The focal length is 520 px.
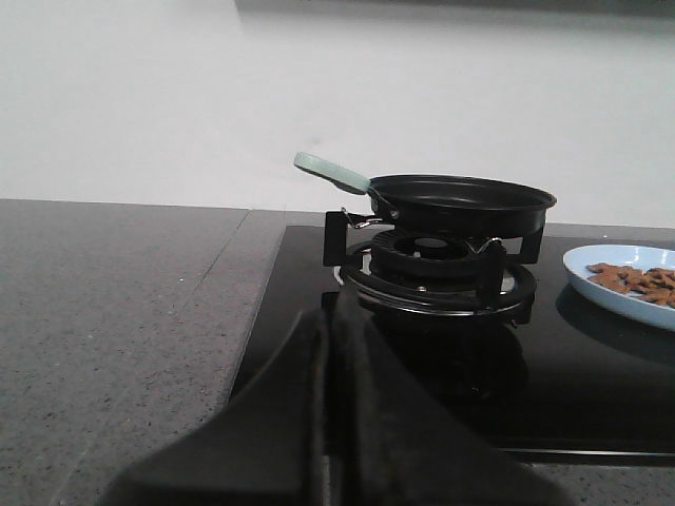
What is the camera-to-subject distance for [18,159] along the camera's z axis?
2.364 feet

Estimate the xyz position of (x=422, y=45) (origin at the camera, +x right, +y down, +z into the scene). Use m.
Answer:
(0.111, -0.242, 0.684)

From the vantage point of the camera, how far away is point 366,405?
0.079 m

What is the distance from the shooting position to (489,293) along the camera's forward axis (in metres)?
0.396

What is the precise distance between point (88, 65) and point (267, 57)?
23.6 cm

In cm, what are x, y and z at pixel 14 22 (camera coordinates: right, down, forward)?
(-41.7, -26.6, 66.9)

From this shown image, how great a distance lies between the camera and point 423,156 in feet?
2.383

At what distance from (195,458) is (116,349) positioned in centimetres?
31.6

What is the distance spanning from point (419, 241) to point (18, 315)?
12.54 inches

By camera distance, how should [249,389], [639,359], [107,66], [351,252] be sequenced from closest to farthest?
[249,389] < [639,359] < [351,252] < [107,66]

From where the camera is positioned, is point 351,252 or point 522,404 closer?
point 522,404

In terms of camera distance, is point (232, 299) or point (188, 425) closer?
point (188, 425)

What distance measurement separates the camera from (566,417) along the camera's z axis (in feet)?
0.942

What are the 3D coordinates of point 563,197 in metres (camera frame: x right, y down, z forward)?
(0.323, -0.046, 0.746)

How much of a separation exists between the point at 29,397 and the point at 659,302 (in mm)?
461

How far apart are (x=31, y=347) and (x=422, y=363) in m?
0.257

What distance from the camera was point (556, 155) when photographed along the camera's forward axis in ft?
2.389

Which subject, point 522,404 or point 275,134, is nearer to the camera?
point 522,404

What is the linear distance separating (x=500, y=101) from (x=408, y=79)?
12.9 cm

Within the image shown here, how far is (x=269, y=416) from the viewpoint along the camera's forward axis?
0.239ft

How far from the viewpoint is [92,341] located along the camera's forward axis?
35.4 cm

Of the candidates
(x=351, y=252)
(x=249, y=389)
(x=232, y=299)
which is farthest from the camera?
(x=351, y=252)

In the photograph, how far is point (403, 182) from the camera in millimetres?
539
